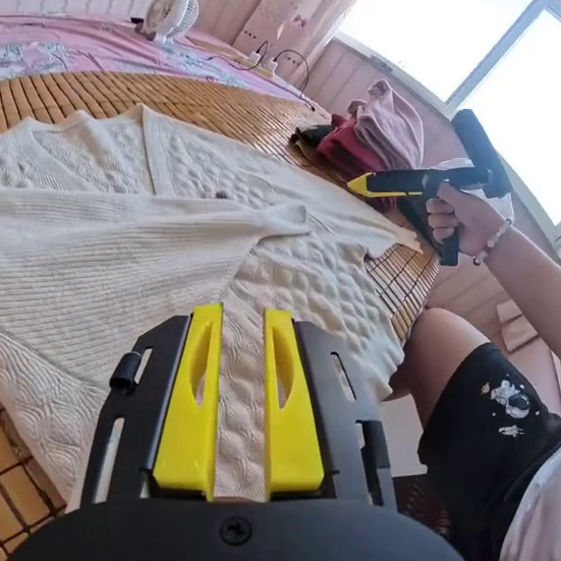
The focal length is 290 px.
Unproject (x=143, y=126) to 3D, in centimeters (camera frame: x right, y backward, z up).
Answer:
(-20.0, -37.1, 23.8)

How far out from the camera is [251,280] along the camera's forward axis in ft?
0.932

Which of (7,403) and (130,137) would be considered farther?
(130,137)

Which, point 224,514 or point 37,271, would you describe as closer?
point 224,514

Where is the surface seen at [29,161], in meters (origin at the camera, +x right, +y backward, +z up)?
(-0.269, -0.223, 0.140)

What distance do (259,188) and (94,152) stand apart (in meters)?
0.228

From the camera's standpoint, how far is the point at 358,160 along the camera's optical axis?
586mm

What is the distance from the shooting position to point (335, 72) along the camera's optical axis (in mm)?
1460

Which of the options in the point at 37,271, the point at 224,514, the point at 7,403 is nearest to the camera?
the point at 224,514

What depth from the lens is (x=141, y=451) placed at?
57 mm

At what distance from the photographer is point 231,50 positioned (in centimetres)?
116.0

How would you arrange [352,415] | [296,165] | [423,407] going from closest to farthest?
[352,415]
[423,407]
[296,165]

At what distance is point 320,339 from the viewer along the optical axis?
0.335ft

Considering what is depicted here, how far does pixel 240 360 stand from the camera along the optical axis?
0.221 meters

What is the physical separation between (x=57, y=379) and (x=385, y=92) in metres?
0.873

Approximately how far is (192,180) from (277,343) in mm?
310

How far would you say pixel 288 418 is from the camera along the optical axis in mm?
72

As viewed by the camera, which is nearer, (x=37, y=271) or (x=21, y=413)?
(x=21, y=413)

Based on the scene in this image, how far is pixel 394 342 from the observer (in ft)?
1.185

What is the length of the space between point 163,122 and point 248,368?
0.400 metres

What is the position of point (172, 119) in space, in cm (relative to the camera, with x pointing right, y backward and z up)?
(-16.8, -40.9, 26.6)

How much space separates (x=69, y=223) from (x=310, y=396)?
0.251 metres

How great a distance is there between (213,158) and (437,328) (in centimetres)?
46.0
